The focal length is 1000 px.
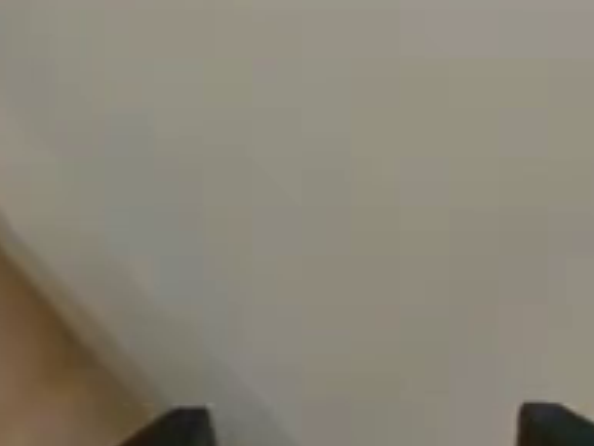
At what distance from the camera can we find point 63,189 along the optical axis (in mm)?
119

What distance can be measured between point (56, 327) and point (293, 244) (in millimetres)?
33

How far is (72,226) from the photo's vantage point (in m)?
0.119

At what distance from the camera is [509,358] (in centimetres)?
14.0

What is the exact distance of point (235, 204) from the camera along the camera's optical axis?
0.419 ft

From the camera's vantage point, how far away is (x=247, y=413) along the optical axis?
4.83 inches

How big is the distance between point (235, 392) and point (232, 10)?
50 millimetres

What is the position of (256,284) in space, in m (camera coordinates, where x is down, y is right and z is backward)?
(0.008, -0.005, -0.127)

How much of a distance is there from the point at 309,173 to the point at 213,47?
2.1cm

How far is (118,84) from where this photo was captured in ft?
0.410

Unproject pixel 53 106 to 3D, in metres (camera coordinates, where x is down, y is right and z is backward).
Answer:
(-0.014, -0.030, -0.121)

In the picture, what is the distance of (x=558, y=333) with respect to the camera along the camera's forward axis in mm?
144

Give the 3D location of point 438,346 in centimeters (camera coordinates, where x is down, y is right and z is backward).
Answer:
(1.7, 1.9, -13.6)

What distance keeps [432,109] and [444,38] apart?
0.037 ft

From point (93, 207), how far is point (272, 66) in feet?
0.104

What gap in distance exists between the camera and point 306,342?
0.419 ft

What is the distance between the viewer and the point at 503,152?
0.146 m

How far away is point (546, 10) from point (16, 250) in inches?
3.46
